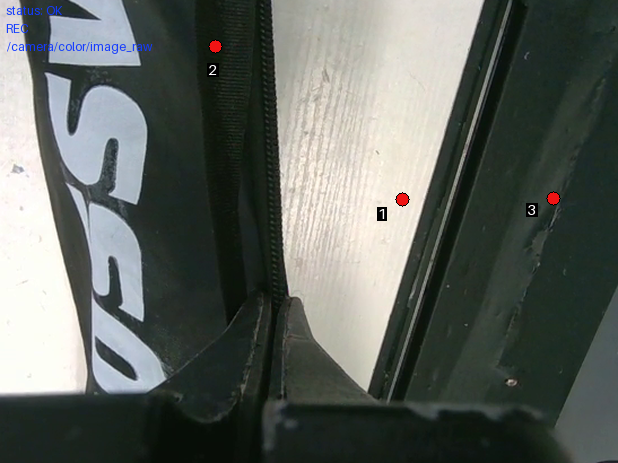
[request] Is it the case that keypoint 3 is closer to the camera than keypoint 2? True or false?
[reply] False
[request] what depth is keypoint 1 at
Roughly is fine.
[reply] Roughly 12 inches
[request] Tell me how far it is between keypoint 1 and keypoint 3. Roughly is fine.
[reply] Roughly 4 inches
